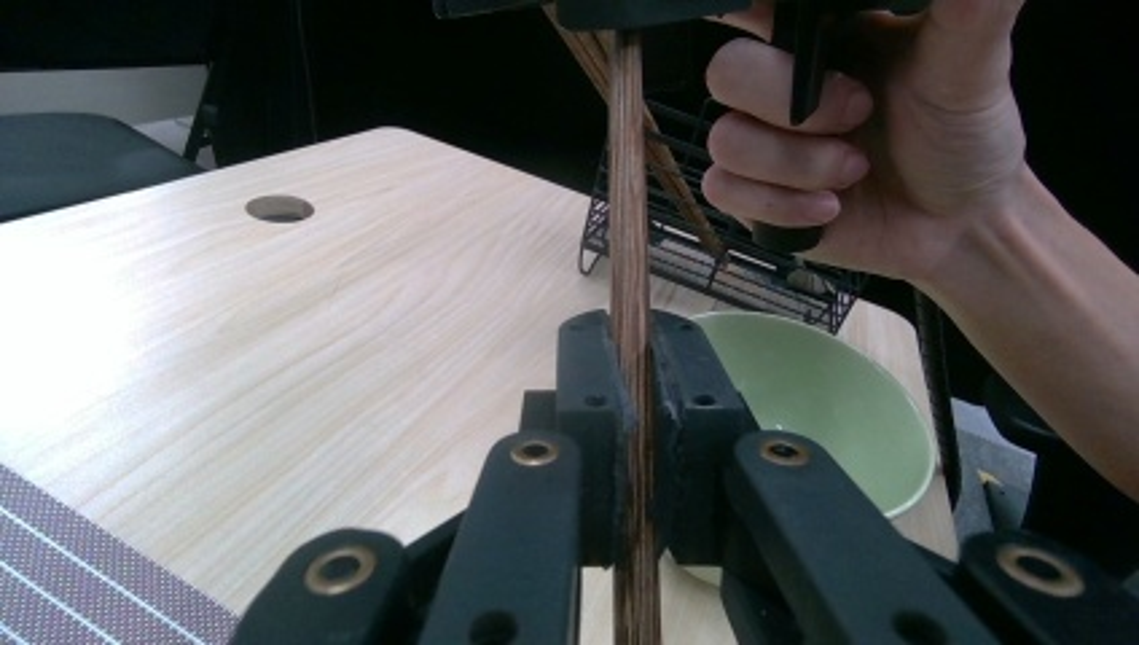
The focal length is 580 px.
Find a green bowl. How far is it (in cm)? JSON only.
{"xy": [820, 393], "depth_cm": 29.2}
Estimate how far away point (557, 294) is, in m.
0.45
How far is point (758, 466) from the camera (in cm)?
6.8
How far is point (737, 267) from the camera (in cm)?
51.7
